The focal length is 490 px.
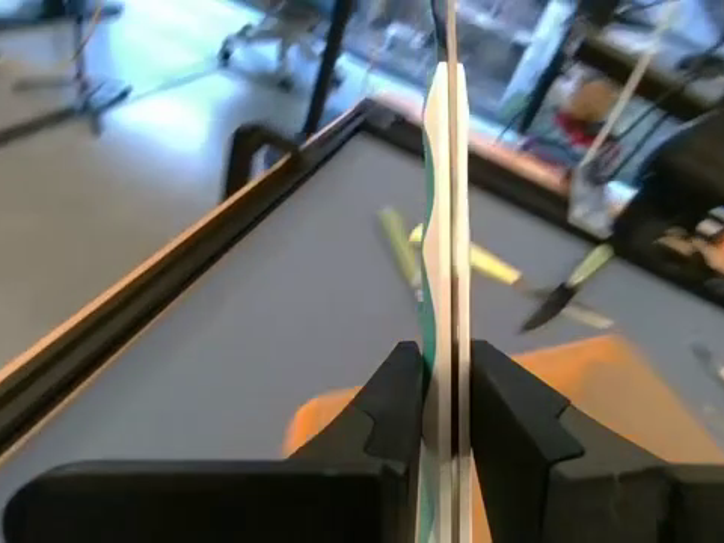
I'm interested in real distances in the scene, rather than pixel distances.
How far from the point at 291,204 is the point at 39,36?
260.4cm

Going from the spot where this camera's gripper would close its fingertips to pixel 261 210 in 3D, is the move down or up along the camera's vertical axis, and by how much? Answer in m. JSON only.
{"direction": "up", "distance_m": 0.072}

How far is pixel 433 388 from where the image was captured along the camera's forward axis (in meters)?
0.095

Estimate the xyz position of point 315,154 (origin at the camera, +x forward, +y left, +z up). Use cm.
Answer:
(50.3, 4.6, 11.9)

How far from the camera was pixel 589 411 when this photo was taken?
1.178 feet

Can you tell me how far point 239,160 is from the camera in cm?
48.3

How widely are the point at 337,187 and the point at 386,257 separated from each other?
0.103 metres

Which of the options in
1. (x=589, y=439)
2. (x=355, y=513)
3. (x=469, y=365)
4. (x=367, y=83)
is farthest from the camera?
(x=367, y=83)

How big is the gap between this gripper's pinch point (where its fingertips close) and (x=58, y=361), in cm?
23.8

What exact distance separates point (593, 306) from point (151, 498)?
50.9cm

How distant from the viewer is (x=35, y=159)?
5.681ft

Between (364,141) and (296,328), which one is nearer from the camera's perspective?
(296,328)

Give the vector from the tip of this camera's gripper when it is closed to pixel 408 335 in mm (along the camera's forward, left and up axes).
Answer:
(268, -18, -29)

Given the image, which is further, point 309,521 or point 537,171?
point 537,171

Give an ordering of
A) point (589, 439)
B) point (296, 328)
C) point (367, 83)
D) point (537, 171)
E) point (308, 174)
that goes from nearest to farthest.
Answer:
point (589, 439) → point (296, 328) → point (308, 174) → point (537, 171) → point (367, 83)

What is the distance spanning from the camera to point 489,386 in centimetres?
8.3

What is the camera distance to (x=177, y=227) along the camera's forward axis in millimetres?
1694

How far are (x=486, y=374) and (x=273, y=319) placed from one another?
0.277 m

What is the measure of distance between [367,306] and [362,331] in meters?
0.026

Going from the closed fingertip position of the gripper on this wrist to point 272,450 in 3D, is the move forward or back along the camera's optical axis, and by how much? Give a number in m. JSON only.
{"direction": "forward", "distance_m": 0.171}

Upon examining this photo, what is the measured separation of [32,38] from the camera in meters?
2.335

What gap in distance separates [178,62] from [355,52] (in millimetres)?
1084

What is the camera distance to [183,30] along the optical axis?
9.577ft

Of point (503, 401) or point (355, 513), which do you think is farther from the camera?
point (503, 401)

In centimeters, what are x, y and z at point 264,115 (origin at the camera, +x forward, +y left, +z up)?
(247.7, 48.1, 77.8)

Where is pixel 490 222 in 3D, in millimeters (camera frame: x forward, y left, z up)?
(542, -146, 55)

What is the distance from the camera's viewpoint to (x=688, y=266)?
569 millimetres
